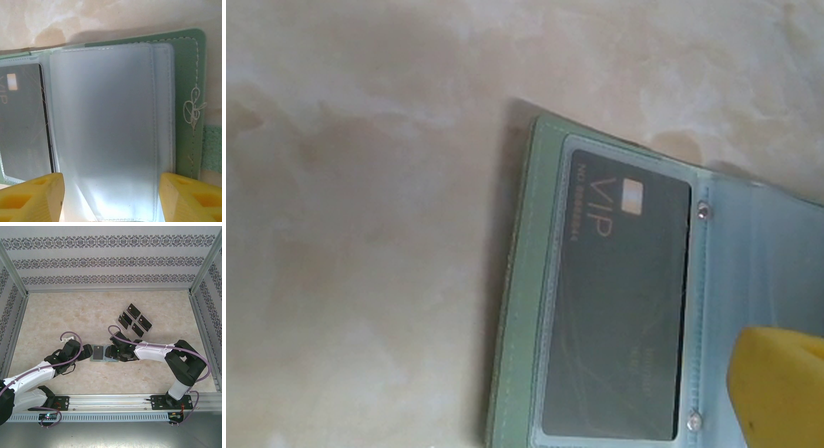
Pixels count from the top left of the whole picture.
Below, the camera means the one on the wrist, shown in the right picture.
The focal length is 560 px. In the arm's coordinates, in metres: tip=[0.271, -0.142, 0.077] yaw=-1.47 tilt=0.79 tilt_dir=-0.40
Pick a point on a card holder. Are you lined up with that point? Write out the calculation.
Card holder: at (777, 271)
Going straight down, the gripper lands at: (346, 320)
Gap right in the picture ≈ 0.161 m
Gap up in the picture ≈ 0.013 m
Picture right, in the arm's axes = (cos(yaw), sin(yaw)) = (cos(-1.47), sin(-1.47)) = (0.101, -0.995)
Picture up, in the arm's axes = (-sin(yaw), cos(yaw)) = (0.995, 0.101)
Move = gap right × picture right + gap up × picture up = 0.161 × (0.101, -0.995) + 0.013 × (0.995, 0.101) = (0.029, -0.159) m
Goal = tip + move = (0.271, -0.142) + (0.029, -0.159) = (0.300, -0.301) m
Distance to move = √(0.029² + (-0.159)²) = 0.162 m
Lined up (within 0.02 m)? 0.162 ≥ 0.02, so no
